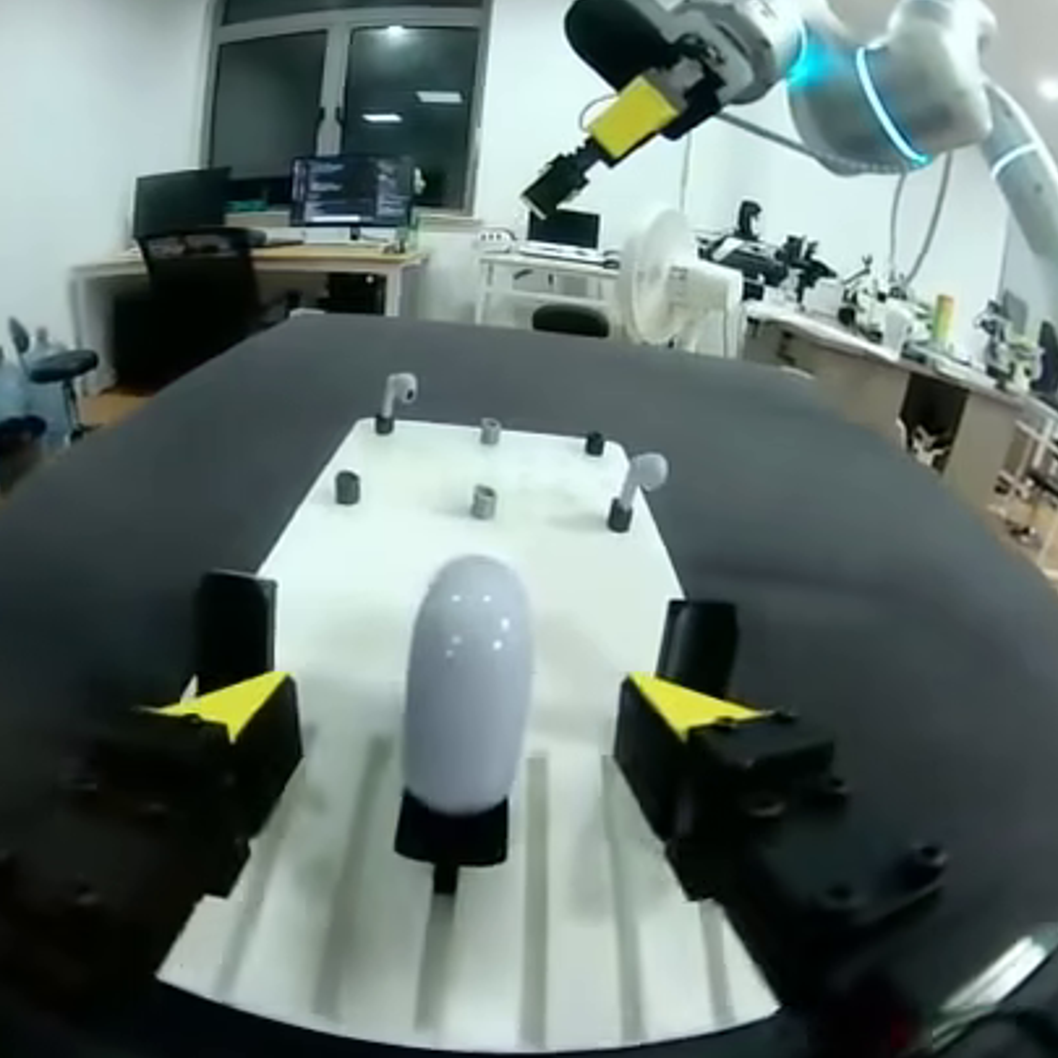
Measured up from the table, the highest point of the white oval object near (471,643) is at 64 millimetres.
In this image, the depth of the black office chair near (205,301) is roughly 1689 millimetres.
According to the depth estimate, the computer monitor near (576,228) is 2191 millimetres from the camera.
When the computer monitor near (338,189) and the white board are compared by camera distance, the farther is the computer monitor.
